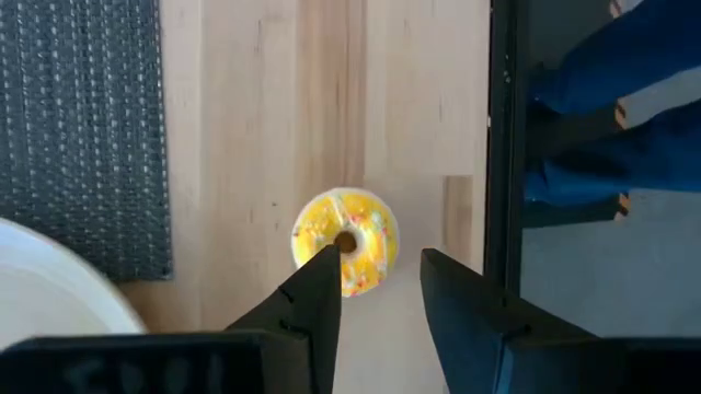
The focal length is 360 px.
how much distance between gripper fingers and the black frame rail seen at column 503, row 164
0.110 m

